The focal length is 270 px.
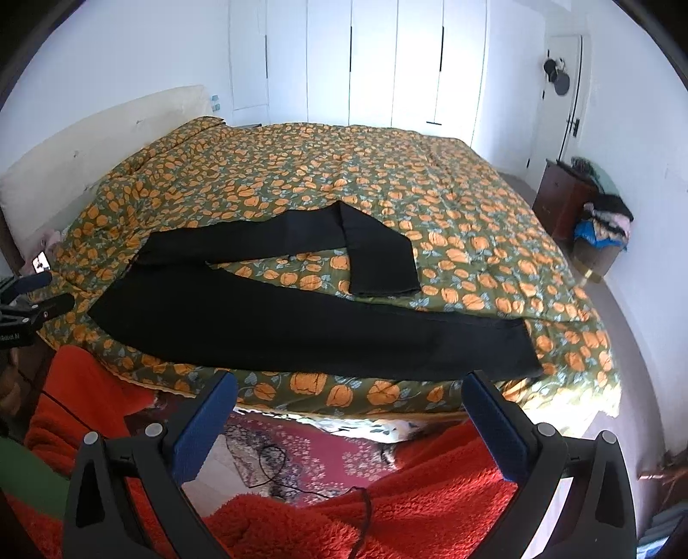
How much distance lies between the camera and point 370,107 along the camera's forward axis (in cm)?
194.5

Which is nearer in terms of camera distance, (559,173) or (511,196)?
(511,196)

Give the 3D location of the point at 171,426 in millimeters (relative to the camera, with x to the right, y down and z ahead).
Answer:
(-59, 44, 66)

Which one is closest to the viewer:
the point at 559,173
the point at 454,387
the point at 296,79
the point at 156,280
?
the point at 454,387

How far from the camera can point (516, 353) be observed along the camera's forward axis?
35.6 centimetres

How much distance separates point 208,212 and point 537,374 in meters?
0.926

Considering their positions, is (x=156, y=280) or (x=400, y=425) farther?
(x=156, y=280)

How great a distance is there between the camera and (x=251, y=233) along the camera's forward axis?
1.986 feet

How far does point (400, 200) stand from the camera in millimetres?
750

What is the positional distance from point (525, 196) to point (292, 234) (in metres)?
2.711

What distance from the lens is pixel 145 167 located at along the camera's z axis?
844mm

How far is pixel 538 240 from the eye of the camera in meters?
0.661

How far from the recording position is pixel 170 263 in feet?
1.749

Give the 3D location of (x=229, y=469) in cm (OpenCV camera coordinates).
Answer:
(-35.7, 52.3, 61.3)

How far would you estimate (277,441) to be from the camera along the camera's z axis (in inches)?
27.34

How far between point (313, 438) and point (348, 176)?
875mm

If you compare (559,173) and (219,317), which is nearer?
(219,317)

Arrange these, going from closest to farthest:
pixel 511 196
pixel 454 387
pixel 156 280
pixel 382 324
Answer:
1. pixel 454 387
2. pixel 382 324
3. pixel 156 280
4. pixel 511 196

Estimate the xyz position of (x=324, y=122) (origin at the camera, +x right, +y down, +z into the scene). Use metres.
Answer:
(-0.216, -1.623, 2.088)

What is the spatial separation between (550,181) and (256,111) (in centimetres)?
266.2

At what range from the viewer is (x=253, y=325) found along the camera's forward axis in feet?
1.349

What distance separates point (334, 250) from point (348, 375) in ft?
1.032

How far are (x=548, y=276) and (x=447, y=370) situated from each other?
41.7 centimetres
